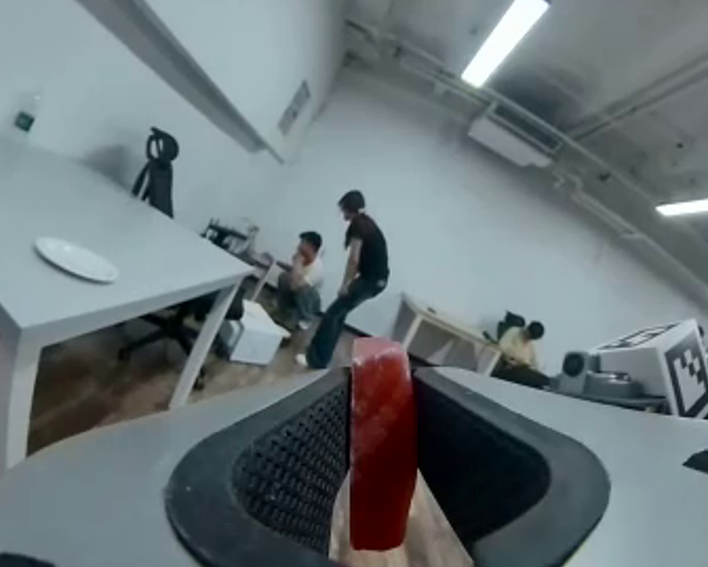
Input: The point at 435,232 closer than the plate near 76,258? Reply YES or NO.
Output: NO
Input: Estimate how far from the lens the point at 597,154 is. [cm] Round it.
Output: Around 336 cm
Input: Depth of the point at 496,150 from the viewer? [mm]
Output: Around 3542 mm
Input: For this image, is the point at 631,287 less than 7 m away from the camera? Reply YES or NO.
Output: YES
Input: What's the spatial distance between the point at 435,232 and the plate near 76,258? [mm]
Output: Around 3693 mm
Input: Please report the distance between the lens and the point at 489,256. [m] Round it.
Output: Around 3.86 m
